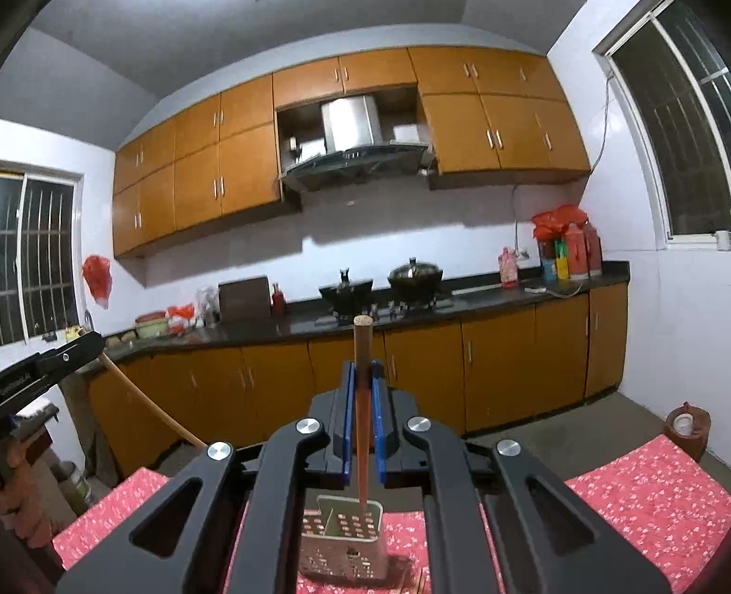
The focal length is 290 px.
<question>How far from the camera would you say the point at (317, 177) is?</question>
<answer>About 1620 mm.</answer>
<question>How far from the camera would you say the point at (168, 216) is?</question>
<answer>About 1632 mm.</answer>
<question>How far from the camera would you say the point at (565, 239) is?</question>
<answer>About 1510 mm.</answer>
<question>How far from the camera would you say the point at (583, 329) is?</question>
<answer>About 1286 mm.</answer>
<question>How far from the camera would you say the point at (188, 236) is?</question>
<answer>About 1840 mm.</answer>
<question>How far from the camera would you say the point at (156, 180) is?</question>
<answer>About 1611 mm.</answer>
